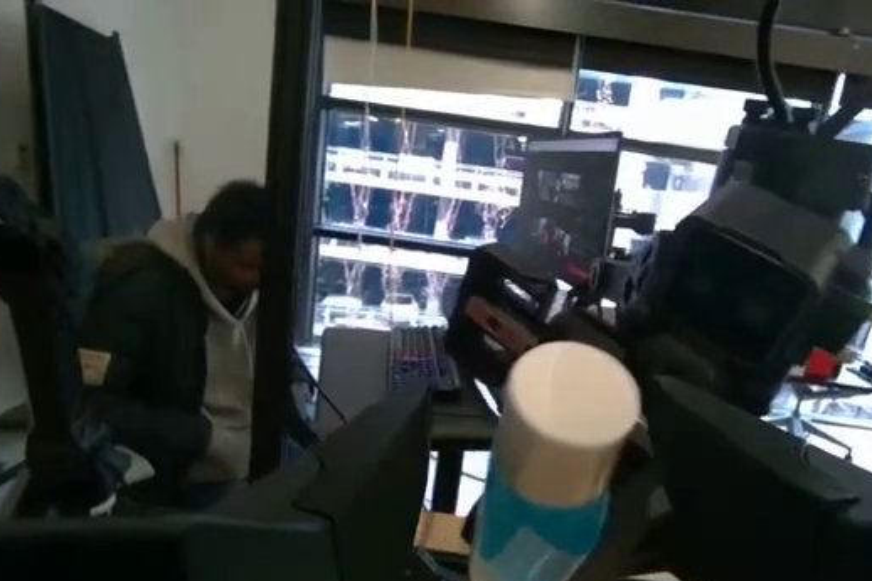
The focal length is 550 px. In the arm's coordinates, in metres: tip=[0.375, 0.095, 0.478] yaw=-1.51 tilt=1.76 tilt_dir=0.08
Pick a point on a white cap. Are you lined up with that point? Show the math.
White cap: pixel (571, 415)
Going straight down, the gripper lands at: (524, 567)
Gap right in the image ≈ 0.001 m
Gap up in the image ≈ -0.024 m (measured in the arm's xy plane; from this camera angle, the point appears above the landing spot)
Image right, in the arm's axes = (cos(yaw), sin(yaw)) = (cos(-1.51), sin(-1.51)) = (0.061, -0.998)
Image up, in the arm's axes = (-sin(yaw), cos(yaw)) = (0.998, 0.061)
Move = gap right × image right + gap up × image up = 0.001 × (0.061, -0.998) + (-0.024) × (0.998, 0.061) = (-0.024, -0.002) m
New position = tip + move = (0.375, 0.095) + (-0.024, -0.002) = (0.351, 0.093) m
Distance to move = √((-0.024)² + (-0.002)²) = 0.024 m
Lined up (within 0.02 m)? 0.024 ≥ 0.02, so no
